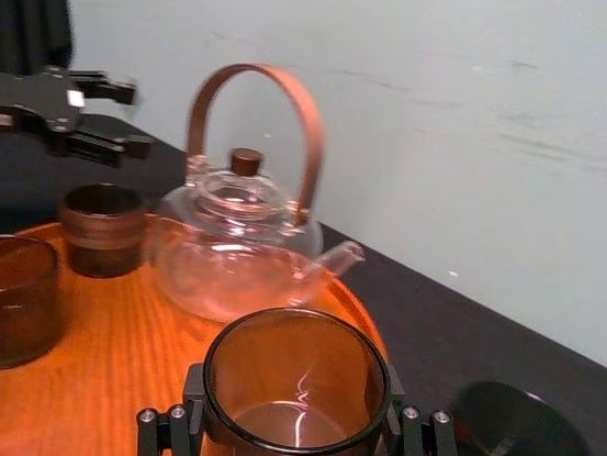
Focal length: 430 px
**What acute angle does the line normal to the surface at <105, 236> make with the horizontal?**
5°

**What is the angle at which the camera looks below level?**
24°

